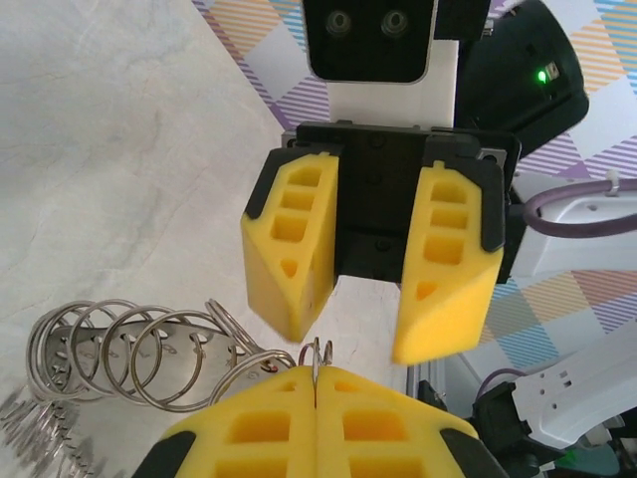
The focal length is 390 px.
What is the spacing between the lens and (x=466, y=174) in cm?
12.7

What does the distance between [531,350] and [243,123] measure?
2.271ft

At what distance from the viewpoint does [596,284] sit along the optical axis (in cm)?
67.7

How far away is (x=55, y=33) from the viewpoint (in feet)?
1.057

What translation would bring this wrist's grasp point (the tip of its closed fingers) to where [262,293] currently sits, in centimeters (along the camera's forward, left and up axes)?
(2.2, 1.6, 2.0)

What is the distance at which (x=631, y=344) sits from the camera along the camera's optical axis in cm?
35.4

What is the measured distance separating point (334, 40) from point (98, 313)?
0.215 meters

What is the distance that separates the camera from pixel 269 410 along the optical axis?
71 millimetres

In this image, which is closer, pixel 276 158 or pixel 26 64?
pixel 276 158

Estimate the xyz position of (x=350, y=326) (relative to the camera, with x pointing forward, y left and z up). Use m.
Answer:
(0.494, -0.048, -0.108)

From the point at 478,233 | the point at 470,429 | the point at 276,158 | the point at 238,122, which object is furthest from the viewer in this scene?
the point at 238,122

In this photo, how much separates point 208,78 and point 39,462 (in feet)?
1.436

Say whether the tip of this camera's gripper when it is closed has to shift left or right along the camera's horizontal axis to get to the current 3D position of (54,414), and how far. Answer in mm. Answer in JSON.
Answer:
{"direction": "left", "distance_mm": 136}

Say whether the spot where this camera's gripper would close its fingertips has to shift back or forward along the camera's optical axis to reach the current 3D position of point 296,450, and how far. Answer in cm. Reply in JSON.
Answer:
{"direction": "back", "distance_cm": 3.4}

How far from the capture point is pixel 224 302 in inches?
13.32

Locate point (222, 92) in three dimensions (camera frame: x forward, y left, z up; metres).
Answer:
(0.506, 0.118, 0.193)

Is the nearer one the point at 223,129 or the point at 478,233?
the point at 478,233

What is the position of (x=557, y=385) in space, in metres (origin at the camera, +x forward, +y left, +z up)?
(0.409, -0.259, -0.154)

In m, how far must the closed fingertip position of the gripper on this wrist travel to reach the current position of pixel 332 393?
0.018

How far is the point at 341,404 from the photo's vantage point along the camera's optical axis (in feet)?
0.235

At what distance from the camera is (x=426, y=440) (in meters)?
0.060

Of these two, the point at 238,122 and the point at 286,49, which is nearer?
the point at 238,122

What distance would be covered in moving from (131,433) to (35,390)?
0.060 meters

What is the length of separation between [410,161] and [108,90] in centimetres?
30.9

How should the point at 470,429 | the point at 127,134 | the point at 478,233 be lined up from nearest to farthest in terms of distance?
the point at 470,429
the point at 478,233
the point at 127,134

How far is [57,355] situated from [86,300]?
51 mm

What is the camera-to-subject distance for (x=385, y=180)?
0.155m
